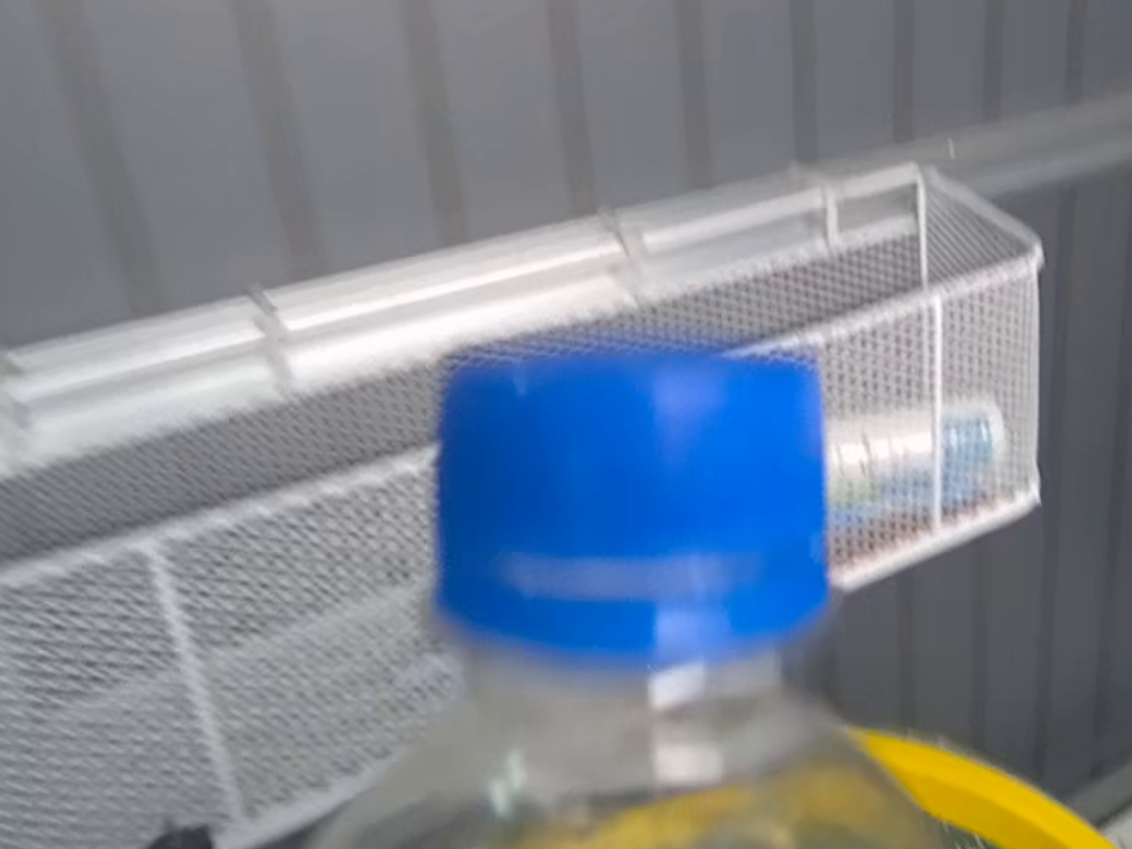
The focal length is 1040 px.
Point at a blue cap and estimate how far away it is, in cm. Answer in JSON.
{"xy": [695, 585], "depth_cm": 8.7}
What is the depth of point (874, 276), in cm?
49.0
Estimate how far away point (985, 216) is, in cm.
44.3
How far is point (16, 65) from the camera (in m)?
0.338
